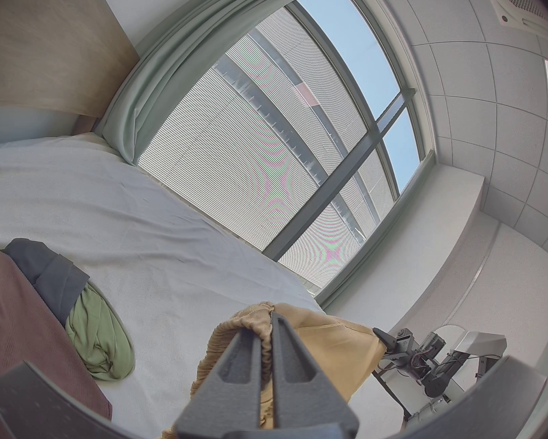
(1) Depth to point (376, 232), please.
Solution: Approximately 6.5 ft.
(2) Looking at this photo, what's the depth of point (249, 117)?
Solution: Approximately 3.5 ft.
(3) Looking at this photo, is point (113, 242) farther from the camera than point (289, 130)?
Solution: No.
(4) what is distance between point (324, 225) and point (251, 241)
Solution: Approximately 2.4 ft.
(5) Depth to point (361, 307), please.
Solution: Approximately 5.8 ft.
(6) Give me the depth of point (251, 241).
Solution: Approximately 5.0 ft.
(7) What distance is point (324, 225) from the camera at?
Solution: Approximately 5.5 ft.
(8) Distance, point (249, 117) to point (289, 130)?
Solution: Approximately 1.1 ft.
